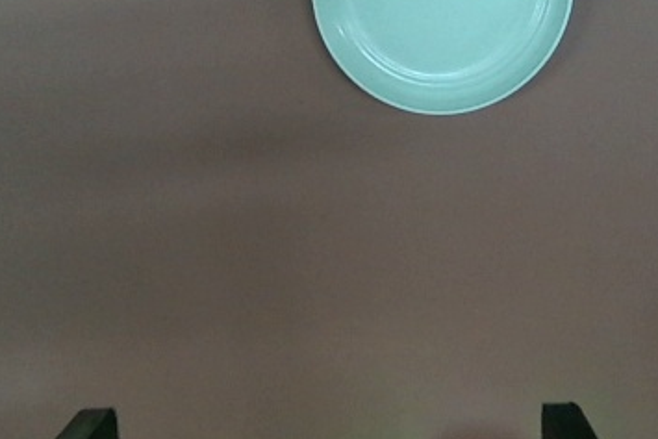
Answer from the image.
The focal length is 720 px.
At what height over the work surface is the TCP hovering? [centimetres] 44.6 cm
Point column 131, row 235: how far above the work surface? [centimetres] 0.0 cm
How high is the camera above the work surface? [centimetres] 57.3 cm
